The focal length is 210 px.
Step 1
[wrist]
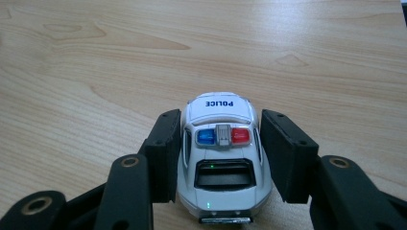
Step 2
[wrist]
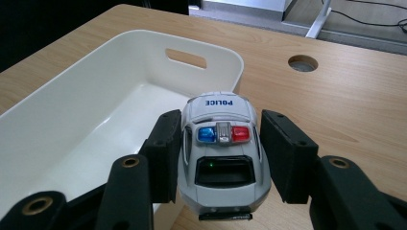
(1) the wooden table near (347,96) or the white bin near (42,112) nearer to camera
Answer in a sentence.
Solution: Of the wooden table near (347,96) and the white bin near (42,112), nearest the camera position is the white bin.
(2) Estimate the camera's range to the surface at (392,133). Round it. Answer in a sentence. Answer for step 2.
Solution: The camera is separated from the surface at (392,133) by 26 centimetres.
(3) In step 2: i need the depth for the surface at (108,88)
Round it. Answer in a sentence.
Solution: Seen from the camera, the surface at (108,88) lies at a depth of 31 centimetres.
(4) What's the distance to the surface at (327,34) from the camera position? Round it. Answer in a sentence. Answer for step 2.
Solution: In camera coordinates, the surface at (327,34) has a depth of 153 centimetres.
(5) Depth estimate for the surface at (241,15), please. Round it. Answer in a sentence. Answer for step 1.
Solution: The z-distance from the camera to the surface at (241,15) is 17 centimetres.
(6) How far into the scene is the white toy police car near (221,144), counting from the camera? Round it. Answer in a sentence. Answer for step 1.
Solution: The white toy police car near (221,144) has a depth from the camera of 7 centimetres.
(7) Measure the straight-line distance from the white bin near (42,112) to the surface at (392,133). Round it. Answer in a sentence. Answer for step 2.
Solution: The straight-line distance between the white bin near (42,112) and the surface at (392,133) is 43 centimetres.
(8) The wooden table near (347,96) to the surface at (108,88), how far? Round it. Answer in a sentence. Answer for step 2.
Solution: The estimated distance from the surface at (108,88) to the wooden table near (347,96) is 36 centimetres.
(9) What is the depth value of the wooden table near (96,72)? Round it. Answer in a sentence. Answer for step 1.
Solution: Seen from the camera, the wooden table near (96,72) lies at a depth of 15 centimetres.
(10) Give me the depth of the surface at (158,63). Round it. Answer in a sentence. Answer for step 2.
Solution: Along the camera's viewing axis, the surface at (158,63) is 33 centimetres out.
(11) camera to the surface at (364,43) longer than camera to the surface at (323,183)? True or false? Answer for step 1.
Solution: true
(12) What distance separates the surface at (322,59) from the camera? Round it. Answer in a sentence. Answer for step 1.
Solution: Seen from the camera, the surface at (322,59) lies at a depth of 14 centimetres.
